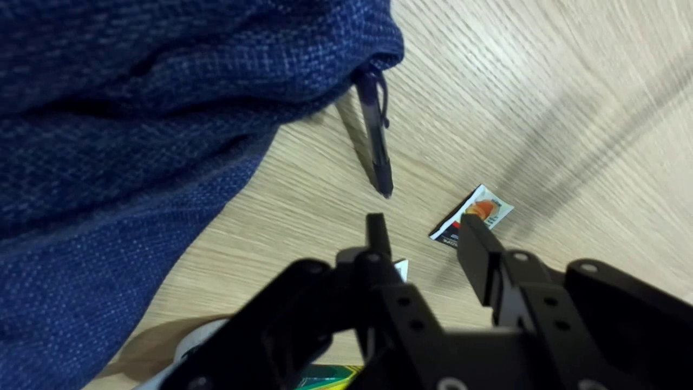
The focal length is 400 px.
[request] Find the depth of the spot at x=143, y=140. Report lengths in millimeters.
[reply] 151mm
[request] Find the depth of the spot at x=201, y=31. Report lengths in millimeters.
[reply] 136mm
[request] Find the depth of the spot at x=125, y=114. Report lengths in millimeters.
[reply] 147mm
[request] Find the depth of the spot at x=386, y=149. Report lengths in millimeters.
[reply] 260mm
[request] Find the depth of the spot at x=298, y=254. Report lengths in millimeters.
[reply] 319mm
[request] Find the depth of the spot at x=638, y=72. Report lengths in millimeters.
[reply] 308mm
